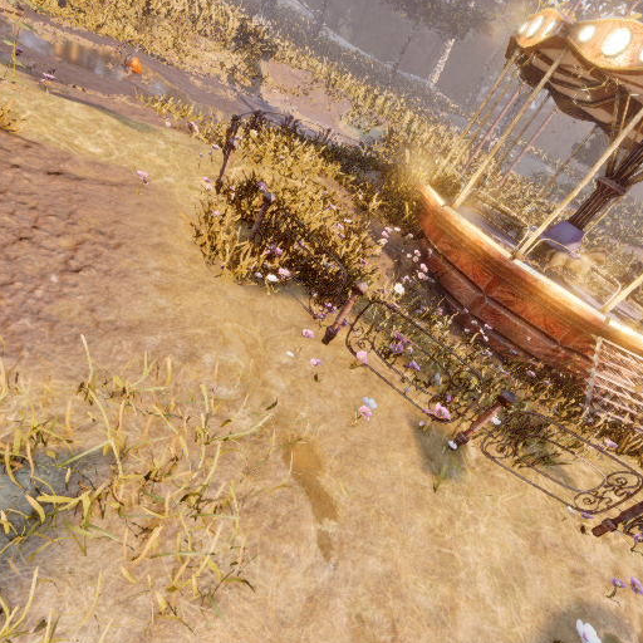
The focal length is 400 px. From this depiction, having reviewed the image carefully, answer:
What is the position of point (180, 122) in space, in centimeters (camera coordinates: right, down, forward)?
(-364, -505, 1042)

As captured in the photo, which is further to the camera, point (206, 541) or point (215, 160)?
point (215, 160)

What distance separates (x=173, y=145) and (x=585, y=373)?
9923 millimetres

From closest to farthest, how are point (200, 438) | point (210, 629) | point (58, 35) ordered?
1. point (210, 629)
2. point (200, 438)
3. point (58, 35)

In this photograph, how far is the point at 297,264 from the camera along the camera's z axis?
19.8 ft

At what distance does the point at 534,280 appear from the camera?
810 centimetres

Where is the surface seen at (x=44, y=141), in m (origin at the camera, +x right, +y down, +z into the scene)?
(-4.01, -2.58, 5.76)

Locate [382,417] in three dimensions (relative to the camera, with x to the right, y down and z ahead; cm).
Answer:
(69, 112, 461)

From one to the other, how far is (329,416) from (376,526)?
118 cm

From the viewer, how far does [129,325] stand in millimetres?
3866

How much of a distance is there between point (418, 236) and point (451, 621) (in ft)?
29.8

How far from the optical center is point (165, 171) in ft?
22.8

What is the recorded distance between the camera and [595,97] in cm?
1092

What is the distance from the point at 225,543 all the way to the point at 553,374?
28.2 feet

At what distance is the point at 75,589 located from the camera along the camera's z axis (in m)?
2.05

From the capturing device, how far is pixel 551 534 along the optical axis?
4454 mm

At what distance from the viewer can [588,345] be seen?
342 inches

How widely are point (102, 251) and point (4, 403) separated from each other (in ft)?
7.63

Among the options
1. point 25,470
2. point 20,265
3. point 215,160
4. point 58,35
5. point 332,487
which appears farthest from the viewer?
point 58,35

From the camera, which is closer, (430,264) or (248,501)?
(248,501)

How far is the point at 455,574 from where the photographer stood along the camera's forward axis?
3.45 m

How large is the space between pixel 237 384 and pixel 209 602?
196 cm

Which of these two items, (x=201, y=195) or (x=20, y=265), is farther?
(x=201, y=195)
